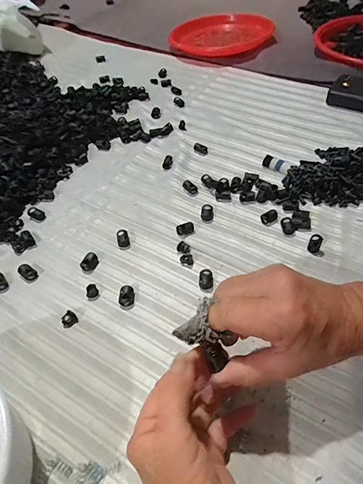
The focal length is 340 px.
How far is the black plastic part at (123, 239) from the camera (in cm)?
40.1
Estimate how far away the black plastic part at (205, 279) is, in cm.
36.7
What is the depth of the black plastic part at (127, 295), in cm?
35.4
